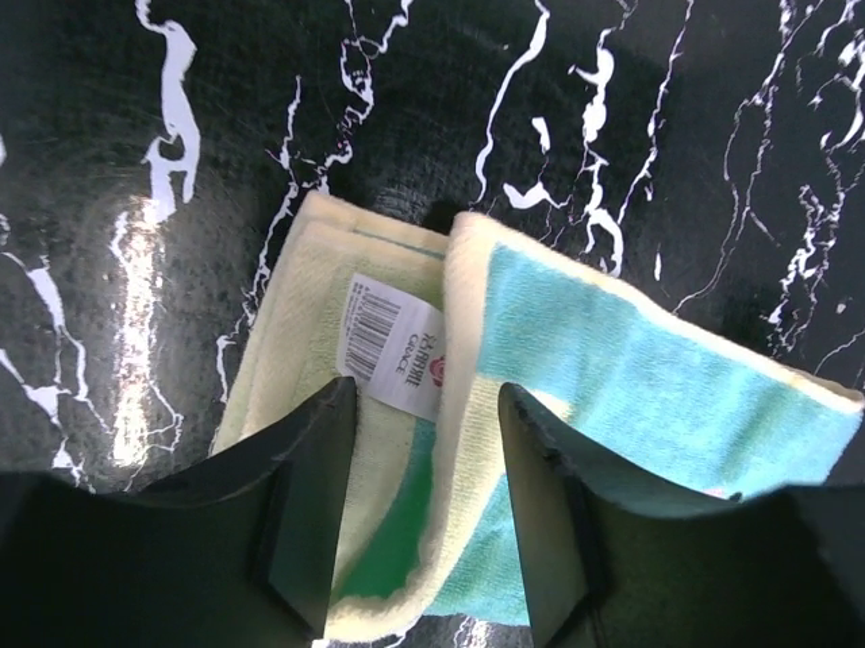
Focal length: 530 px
[request] If a crop mistakenly cut the part of the towel near x=700, y=411 out of the photo, which half was kept, left or right?
[reply] left
[request] To put the towel near x=700, y=411 at the image centre by sliding the object itself, should it move right or left?
[reply] left
